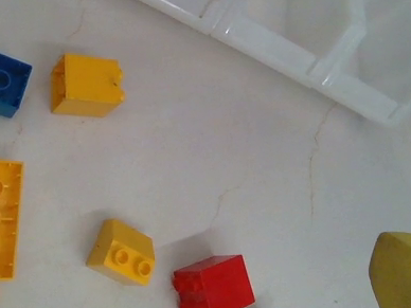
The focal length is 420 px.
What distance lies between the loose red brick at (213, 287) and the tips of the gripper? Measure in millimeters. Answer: 195
